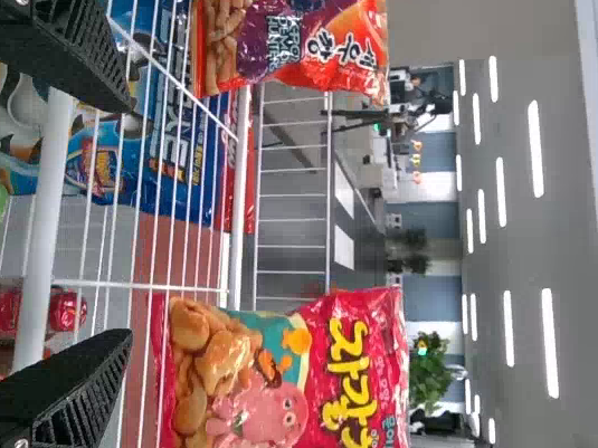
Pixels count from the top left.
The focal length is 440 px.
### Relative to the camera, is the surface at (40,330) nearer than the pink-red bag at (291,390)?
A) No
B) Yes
B)

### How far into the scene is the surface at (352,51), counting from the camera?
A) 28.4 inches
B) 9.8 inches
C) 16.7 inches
C)

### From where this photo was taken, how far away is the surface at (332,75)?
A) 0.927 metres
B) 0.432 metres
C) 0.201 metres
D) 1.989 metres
B)

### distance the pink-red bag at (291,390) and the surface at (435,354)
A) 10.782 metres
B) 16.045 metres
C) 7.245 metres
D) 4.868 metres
C)

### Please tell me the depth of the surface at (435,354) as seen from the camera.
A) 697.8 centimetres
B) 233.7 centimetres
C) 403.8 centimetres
A)

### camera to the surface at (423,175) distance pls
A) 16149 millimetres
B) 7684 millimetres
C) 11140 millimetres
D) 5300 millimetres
B)

